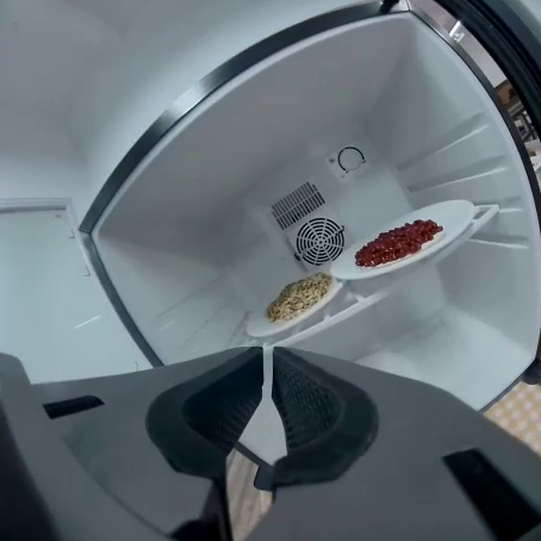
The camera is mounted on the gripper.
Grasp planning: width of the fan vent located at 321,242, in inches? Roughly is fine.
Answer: 3 in
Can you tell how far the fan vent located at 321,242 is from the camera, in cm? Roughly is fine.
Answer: 30 cm
